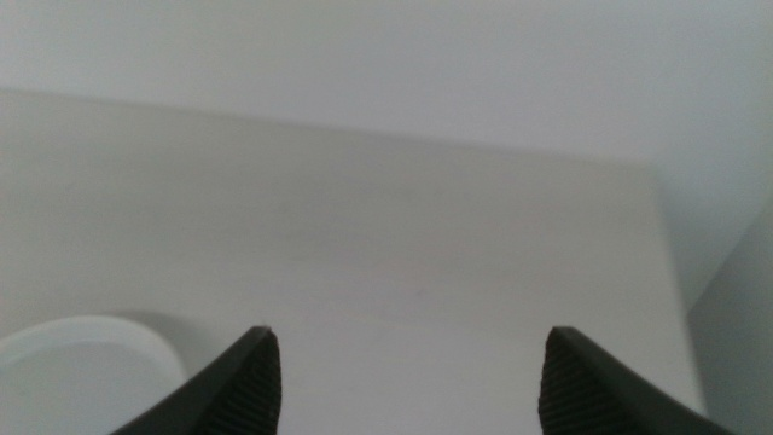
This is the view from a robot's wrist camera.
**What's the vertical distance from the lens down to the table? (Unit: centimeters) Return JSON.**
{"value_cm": 38.8}

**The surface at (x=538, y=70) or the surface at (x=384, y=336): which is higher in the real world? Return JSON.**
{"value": "surface at (x=538, y=70)"}

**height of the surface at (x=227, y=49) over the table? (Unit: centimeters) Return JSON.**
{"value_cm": 9.0}

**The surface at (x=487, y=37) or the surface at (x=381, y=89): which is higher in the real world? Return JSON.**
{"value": "surface at (x=487, y=37)"}

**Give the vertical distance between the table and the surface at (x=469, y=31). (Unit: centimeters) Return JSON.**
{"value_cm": 13.3}

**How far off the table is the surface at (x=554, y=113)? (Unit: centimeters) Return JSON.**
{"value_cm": 5.2}

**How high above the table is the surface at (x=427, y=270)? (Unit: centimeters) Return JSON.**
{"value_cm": 0.0}

